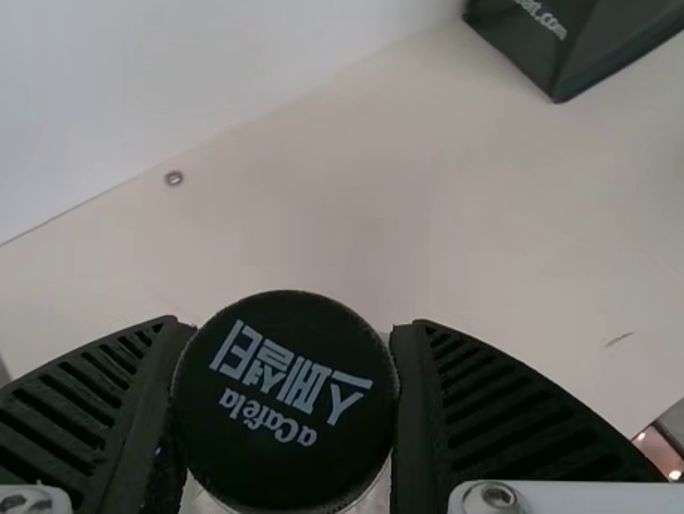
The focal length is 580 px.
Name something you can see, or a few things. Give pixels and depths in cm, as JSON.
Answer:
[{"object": "coffee bottle", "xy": [285, 402], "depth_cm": 9.6}]

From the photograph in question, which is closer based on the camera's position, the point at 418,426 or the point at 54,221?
the point at 418,426

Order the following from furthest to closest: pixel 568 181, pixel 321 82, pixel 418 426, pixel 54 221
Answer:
pixel 321 82
pixel 568 181
pixel 54 221
pixel 418 426

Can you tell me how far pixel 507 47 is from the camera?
0.533m

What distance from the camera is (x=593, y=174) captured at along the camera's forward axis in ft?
1.593

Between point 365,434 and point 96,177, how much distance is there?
408 millimetres

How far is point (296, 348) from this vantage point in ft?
0.330

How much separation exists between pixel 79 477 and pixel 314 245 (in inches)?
14.58

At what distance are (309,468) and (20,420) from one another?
45 millimetres

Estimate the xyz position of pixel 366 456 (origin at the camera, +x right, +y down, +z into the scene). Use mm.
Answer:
(4, 32, 93)

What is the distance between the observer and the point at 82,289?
1.388ft

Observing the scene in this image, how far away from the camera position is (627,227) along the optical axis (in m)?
0.463

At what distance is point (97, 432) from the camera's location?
86 mm

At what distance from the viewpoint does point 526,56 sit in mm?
521

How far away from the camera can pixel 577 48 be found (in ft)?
1.585

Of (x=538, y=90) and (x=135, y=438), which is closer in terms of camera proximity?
(x=135, y=438)

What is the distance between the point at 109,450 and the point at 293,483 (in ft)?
0.093

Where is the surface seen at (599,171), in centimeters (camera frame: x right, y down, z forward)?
(21.4, -7.1, 48.7)
